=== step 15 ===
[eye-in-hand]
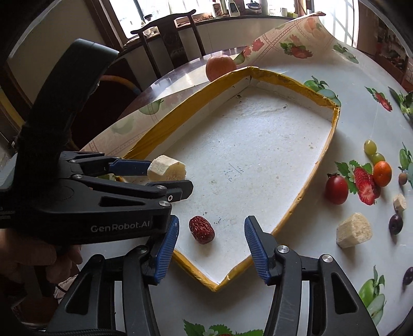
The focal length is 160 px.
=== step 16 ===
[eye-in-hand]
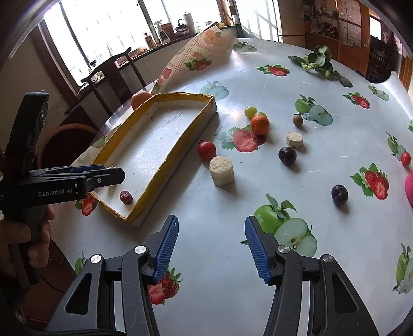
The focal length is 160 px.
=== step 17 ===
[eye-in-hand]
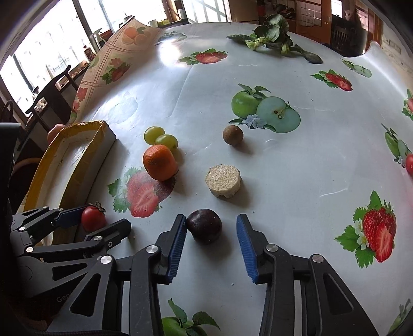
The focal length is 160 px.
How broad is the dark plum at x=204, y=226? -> approx. 2.5 cm
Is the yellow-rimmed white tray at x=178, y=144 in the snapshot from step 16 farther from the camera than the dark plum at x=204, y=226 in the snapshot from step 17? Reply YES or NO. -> YES
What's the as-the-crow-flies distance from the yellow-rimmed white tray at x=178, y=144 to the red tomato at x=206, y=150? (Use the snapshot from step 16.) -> approx. 4.6 cm
